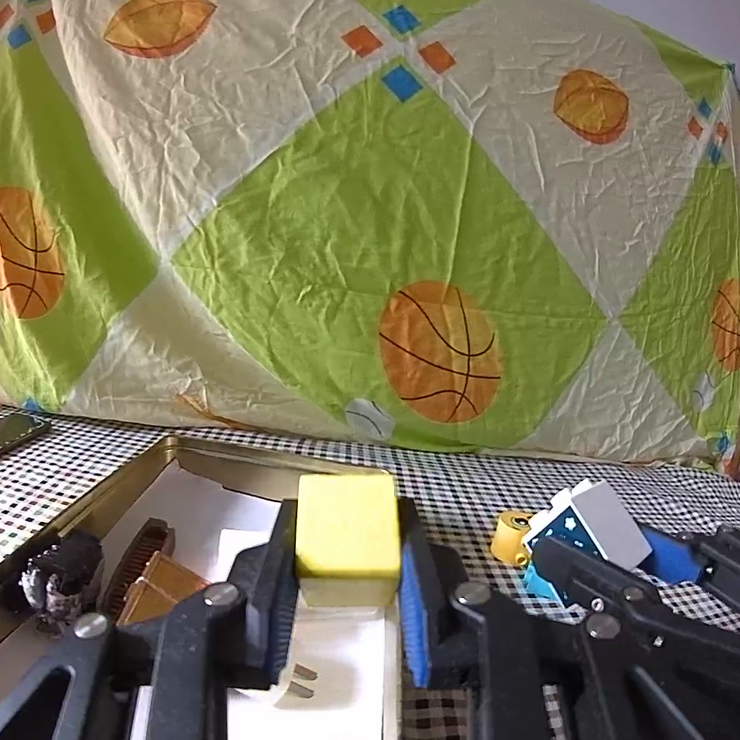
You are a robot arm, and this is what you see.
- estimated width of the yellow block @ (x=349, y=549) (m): 0.024
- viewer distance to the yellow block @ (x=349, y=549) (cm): 9.5
